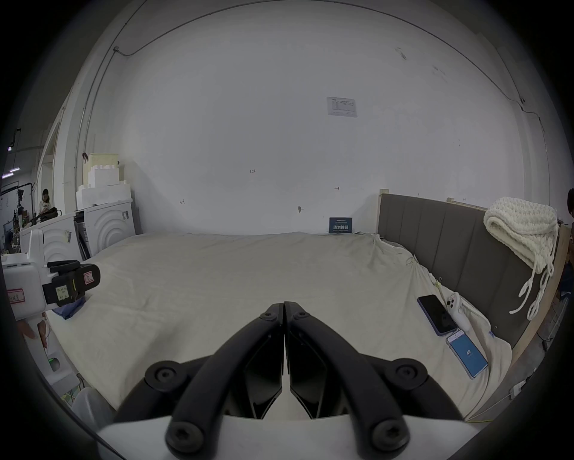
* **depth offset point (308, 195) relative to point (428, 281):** 74 centimeters.
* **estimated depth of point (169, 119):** 108 centimeters.
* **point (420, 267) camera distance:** 55 centimeters.
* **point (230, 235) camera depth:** 130 centimeters.
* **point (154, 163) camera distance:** 118 centimeters.
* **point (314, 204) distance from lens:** 121 centimeters.
